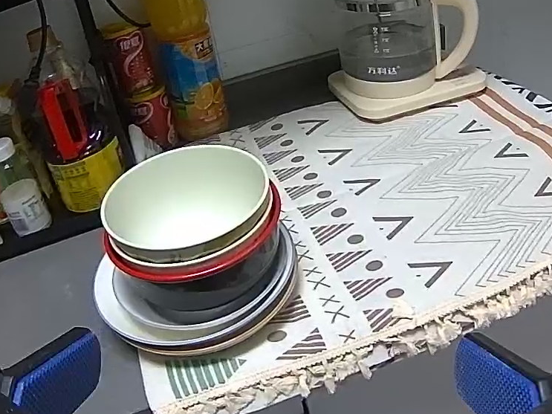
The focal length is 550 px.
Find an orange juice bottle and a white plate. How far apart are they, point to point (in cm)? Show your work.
Orange juice bottle: pixel (174, 3), depth ≈ 67.0 cm
White plate: pixel (112, 312), depth ≈ 48.9 cm
Gap across the image ≈ 36.0 cm
Depth gap = 67.0 - 48.9 = 18.1 cm
Distance = √(gap across the image² + depth gap²) = √(36.0² + 18.1²) = 40.3 cm
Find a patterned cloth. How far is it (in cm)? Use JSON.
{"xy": [430, 224], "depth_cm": 56.5}
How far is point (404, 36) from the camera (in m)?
0.70
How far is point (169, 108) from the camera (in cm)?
76.4
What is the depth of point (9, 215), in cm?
63.7
